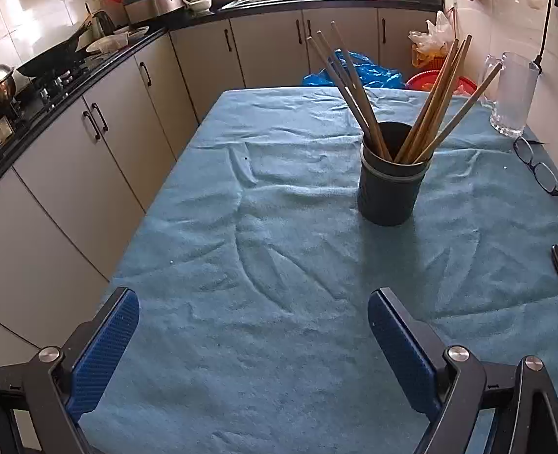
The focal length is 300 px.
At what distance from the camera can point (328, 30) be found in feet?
4.00

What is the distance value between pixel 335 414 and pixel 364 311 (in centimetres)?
10.8

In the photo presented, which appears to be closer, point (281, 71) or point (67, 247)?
point (67, 247)

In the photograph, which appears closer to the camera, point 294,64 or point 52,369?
point 52,369

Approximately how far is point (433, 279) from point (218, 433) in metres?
0.27

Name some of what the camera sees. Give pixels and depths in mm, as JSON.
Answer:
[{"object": "wok", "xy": [56, 61], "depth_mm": 851}, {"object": "black counter", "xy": [120, 52], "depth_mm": 1015}, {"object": "wrinkled blue cloth", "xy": [280, 272], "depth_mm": 333}]

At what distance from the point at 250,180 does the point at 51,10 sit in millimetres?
1663

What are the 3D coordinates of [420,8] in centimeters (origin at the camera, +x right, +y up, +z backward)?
(70.2, 100.7, -102.6)

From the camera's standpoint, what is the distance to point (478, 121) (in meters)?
0.48

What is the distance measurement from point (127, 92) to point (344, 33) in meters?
1.06

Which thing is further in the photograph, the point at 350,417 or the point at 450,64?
the point at 450,64

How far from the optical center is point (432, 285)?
296 mm

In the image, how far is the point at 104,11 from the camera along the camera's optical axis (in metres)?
1.19

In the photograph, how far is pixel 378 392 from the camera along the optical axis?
0.23 meters

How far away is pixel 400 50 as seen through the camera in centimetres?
122.6

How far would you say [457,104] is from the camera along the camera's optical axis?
1.712ft

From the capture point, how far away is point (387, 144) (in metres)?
0.33

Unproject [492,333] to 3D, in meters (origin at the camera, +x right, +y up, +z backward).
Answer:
(0.228, -0.116, -0.246)
